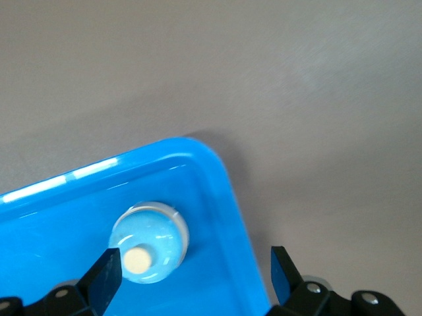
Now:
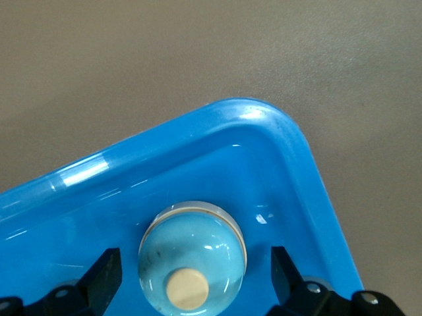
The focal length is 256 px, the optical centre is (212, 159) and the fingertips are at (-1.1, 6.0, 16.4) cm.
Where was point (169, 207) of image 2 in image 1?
[138, 203]
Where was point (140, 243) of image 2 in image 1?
[113, 228]
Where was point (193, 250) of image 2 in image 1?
[145, 236]
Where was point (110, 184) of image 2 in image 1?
[98, 185]
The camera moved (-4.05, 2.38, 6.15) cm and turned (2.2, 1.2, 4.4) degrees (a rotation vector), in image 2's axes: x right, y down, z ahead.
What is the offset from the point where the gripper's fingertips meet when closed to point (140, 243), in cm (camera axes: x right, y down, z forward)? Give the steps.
Match in image 1: (113, 228)
Lens distortion: small
With the camera's turn undone = (113, 228) rotated by (-2.2, -1.2, -4.4) degrees = (112, 247)
Shift in x = 112 - 140 = -28 px
Pixels from centre = 112 - 212 = -100 px
Depth = (focal length * move right - pixels from centre * move ahead) / shift = (256 * (-4.05) - (-100) * 6.15) / (-28) = (-1036.8 - (-615)) / (-28) = -421.8 / (-28) = 15.1 cm
Right of the camera = (x - centre x) * depth / focal length = (140 - 212) * 15.1 / 256 = -4.2 cm
Down from the camera = (y - centre y) * depth / focal length = (243 - 159) * 15.1 / 256 = 5.0 cm
Offset = (right, down, depth) - fingertips = (-4.2, 5.0, 15.1) - (-1.1, 6.0, 16.4) = (-3.1, -1.0, -1.3) cm
Between the fingers? maybe
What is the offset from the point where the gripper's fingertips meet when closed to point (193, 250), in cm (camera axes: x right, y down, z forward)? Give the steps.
Match in image 1: (145, 236)
Lens distortion: small
With the camera's turn undone = (145, 236) rotated by (-2.2, -1.2, -4.4) degrees = (145, 253)
Shift in x = 145 - 193 = -48 px
Pixels from centre = 145 - 212 = -67 px
Depth = (focal length * move right - pixels from centre * move ahead) / shift = (256 * (-4.05) - (-67) * 6.15) / (-48) = (-1036.8 - (-412.05)) / (-48) = -624.75 / (-48) = 13.0 cm
Right of the camera = (x - centre x) * depth / focal length = (193 - 212) * 13.0 / 256 = -1.0 cm
Down from the camera = (y - centre y) * depth / focal length = (250 - 159) * 13.0 / 256 = 4.6 cm
Offset = (right, down, depth) - fingertips = (-1.0, 4.6, 13.0) - (-1.1, 6.0, 16.4) = (0.1, -1.4, -3.4) cm
Between the fingers? maybe
